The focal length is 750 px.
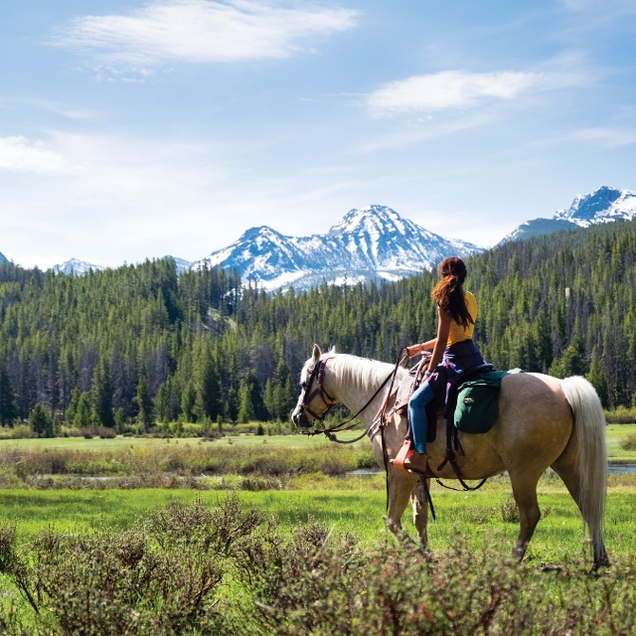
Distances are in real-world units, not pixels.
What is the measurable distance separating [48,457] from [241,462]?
49.9ft

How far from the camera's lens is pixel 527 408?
9.48 meters

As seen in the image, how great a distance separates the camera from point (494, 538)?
17.7 ft

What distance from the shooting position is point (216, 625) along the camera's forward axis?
6949 mm

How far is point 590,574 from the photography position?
26.9 ft

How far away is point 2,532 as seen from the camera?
11.2m

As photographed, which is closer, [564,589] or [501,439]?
[564,589]

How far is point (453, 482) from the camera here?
40188 millimetres

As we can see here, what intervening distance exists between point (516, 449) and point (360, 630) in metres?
5.60

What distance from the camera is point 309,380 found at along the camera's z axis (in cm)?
1241

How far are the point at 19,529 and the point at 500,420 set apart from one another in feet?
40.1

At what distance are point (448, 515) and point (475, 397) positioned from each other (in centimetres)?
1008

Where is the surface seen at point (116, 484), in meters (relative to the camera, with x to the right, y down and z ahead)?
(-10.48, 8.66, 39.16)

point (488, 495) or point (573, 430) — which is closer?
point (573, 430)

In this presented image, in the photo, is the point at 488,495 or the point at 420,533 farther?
the point at 488,495

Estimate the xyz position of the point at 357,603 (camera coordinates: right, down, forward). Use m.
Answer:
(0.23, 1.71, 4.50)

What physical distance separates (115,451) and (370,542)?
5741 cm

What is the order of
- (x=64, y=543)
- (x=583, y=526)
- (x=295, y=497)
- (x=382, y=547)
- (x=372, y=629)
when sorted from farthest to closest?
1. (x=295, y=497)
2. (x=64, y=543)
3. (x=583, y=526)
4. (x=382, y=547)
5. (x=372, y=629)

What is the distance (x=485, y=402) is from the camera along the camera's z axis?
31.1 feet

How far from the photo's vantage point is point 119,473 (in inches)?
2170

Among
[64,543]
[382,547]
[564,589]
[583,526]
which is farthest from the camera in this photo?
[64,543]

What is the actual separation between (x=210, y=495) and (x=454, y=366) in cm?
1990

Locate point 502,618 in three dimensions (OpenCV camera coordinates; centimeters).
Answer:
(118, 192, 482)
